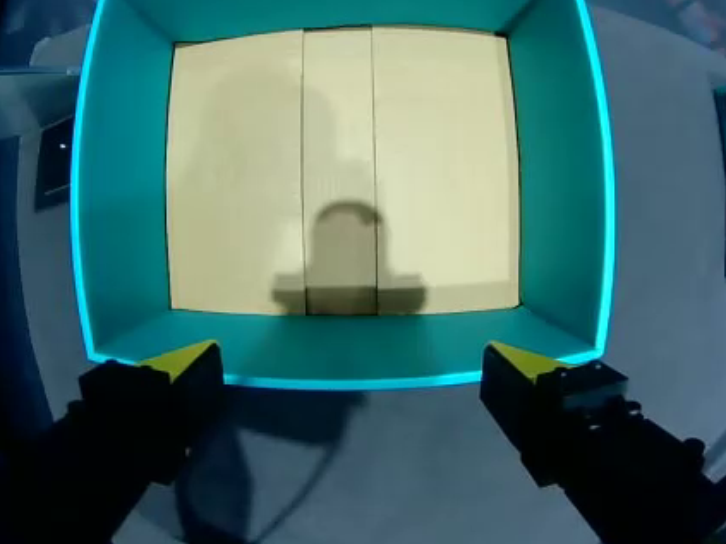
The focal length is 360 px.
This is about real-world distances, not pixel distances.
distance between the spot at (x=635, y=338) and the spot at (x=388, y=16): 47.5 centimeters
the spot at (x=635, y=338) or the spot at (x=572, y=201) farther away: The spot at (x=635, y=338)
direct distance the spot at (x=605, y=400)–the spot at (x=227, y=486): 46.4 centimeters
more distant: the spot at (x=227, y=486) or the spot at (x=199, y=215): The spot at (x=227, y=486)
